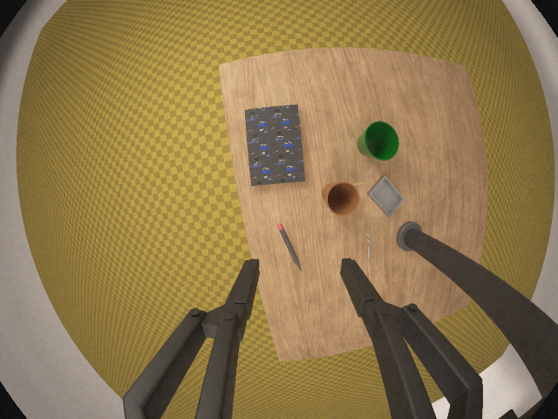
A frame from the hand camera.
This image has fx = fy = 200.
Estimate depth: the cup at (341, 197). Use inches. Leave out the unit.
19.4
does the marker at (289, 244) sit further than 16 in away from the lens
Yes.
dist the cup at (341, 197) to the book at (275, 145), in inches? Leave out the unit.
8.2
